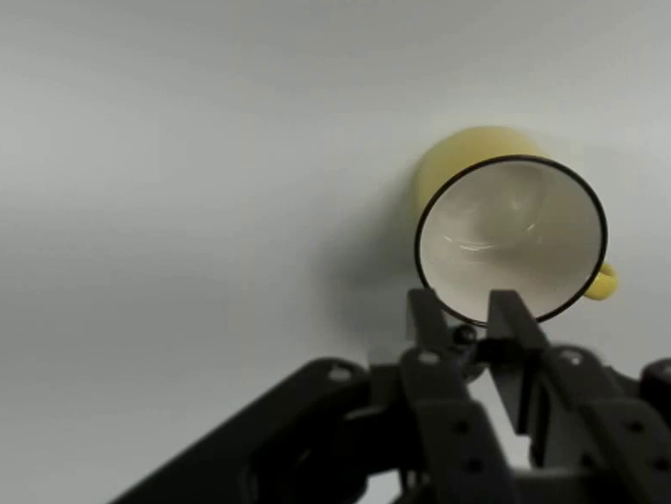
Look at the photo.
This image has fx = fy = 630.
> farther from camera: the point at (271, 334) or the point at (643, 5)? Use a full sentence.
Comparing the point at (643, 5) and the point at (271, 334), the more distant object is the point at (271, 334).
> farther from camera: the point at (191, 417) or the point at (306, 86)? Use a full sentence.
Comparing the point at (306, 86) and the point at (191, 417), the more distant object is the point at (191, 417).
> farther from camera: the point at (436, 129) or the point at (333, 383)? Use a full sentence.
Comparing the point at (333, 383) and the point at (436, 129), the more distant object is the point at (436, 129).
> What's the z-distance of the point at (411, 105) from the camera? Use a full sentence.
The distance from the camera to the point at (411, 105) is 37.4 cm.
